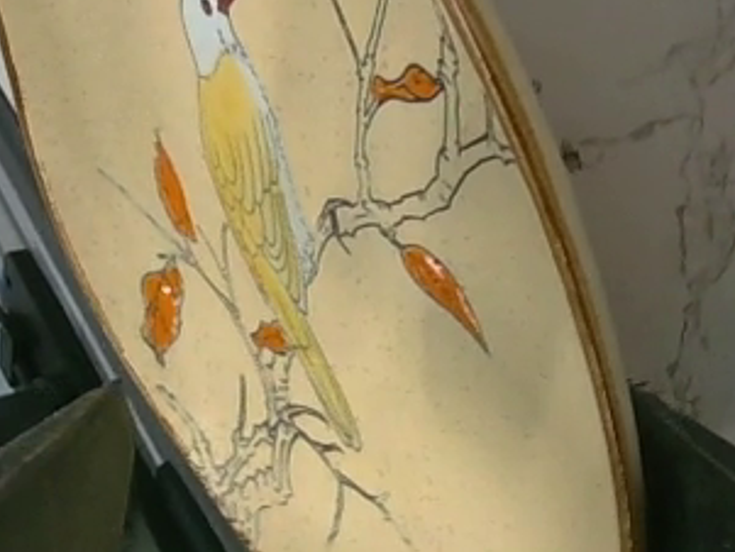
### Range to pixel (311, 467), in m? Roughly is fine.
0.22

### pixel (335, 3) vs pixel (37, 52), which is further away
pixel (37, 52)

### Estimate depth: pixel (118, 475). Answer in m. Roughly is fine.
0.14

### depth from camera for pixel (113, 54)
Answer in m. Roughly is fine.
0.21

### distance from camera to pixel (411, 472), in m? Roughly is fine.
0.18

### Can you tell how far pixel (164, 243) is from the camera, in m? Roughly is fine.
0.24

